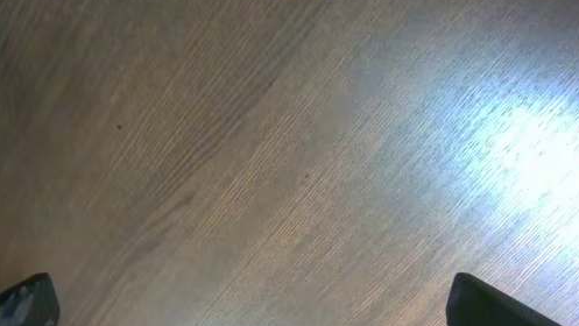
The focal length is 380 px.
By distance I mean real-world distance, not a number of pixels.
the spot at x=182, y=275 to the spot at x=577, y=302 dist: 35.8 cm
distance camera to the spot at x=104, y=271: 32.9 cm
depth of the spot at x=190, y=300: 34.3 cm
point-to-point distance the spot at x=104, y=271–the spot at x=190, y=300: 8.2 cm
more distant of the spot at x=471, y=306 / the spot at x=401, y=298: The spot at x=401, y=298
